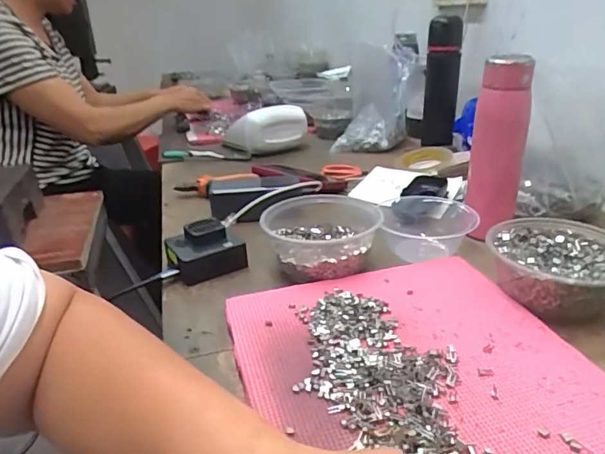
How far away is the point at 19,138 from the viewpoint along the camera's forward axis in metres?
1.097

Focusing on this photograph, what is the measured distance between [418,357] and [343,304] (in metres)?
0.093

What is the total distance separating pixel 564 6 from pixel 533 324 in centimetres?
75.0

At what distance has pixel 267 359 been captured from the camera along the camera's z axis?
399mm

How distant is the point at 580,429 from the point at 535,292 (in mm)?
142

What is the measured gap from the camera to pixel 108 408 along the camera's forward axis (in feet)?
0.944

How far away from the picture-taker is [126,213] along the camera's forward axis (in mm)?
1273

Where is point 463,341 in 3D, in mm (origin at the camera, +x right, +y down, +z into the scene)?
(139, 98, 403)

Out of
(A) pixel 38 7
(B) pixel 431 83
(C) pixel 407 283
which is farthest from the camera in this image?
(A) pixel 38 7

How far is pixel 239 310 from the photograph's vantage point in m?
0.462

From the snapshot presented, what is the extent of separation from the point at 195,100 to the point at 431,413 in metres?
1.155

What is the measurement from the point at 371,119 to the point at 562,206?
512mm

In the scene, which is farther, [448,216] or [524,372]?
[448,216]

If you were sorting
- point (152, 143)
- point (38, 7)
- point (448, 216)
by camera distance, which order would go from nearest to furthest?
1. point (448, 216)
2. point (38, 7)
3. point (152, 143)

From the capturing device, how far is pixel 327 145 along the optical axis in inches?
42.15

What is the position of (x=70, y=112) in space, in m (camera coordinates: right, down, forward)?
(-0.510, -0.253, 1.073)

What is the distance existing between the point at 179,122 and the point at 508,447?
1.151 metres

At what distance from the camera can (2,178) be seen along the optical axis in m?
0.777

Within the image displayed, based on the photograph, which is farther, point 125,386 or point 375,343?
point 375,343

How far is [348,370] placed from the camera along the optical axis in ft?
1.223

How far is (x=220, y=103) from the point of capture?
1.613 m

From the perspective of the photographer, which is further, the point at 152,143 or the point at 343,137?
the point at 152,143

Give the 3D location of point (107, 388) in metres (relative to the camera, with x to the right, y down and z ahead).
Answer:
(-0.119, 0.099, 0.296)
